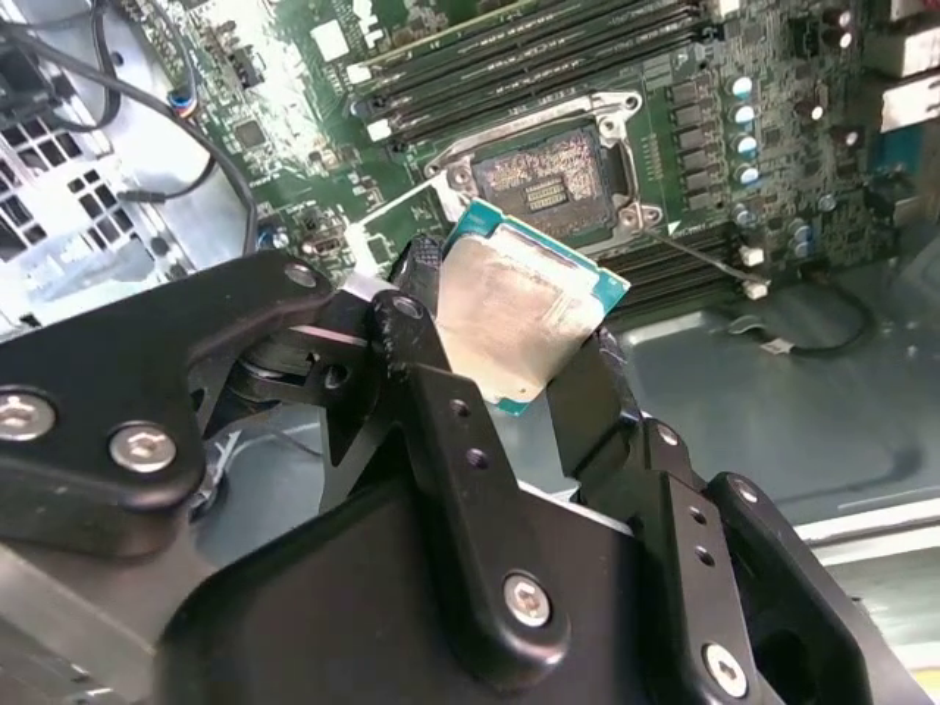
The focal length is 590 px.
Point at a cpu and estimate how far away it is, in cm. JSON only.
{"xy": [514, 310], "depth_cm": 14.4}
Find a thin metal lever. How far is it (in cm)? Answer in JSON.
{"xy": [720, 265], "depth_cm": 29.6}
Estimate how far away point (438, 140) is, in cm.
26.9
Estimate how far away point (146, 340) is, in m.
0.073
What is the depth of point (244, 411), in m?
0.098
